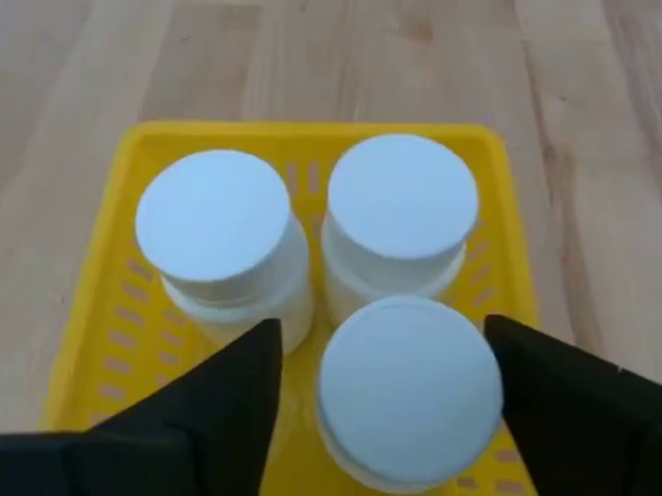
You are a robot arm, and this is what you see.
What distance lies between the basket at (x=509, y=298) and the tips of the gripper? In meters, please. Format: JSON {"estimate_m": 0.034}
